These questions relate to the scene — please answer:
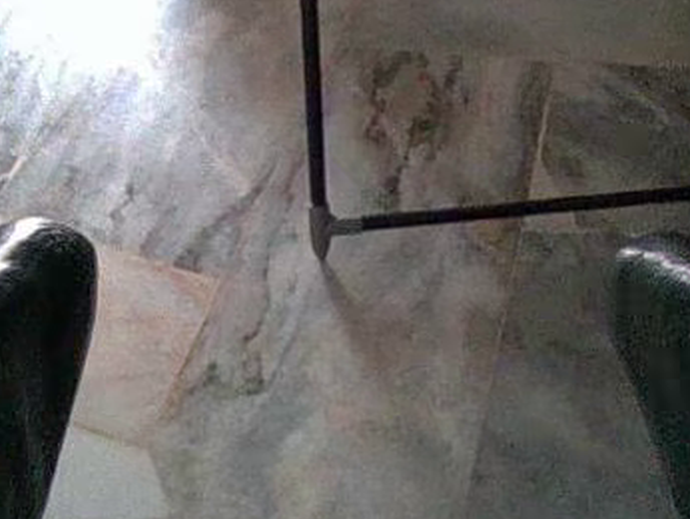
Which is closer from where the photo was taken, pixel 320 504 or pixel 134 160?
pixel 320 504

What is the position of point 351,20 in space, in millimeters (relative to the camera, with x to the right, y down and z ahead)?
(9, -335, 1124)

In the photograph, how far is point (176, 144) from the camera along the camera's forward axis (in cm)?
97.3

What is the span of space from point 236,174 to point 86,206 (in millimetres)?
176

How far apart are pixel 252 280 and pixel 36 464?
78.3 cm

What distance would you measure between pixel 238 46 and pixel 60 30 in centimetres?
25.1

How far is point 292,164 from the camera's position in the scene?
959mm

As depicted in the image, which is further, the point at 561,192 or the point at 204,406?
the point at 561,192

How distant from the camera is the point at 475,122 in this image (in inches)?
39.82

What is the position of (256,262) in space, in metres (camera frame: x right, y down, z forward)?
(-0.097, 0.003, 0.876)

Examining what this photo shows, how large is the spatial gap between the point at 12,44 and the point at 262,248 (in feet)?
1.622

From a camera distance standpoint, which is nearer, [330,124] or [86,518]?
[86,518]

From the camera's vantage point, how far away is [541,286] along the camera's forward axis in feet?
2.867

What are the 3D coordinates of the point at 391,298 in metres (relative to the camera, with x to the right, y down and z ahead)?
(0.048, 0.040, 0.857)

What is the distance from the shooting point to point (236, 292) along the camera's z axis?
2.800 ft

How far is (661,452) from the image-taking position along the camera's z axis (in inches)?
3.66

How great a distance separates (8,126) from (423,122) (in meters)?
0.517

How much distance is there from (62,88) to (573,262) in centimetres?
66.5

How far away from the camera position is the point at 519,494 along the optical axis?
746mm

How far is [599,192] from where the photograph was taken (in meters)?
0.952

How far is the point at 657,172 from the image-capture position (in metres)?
0.974
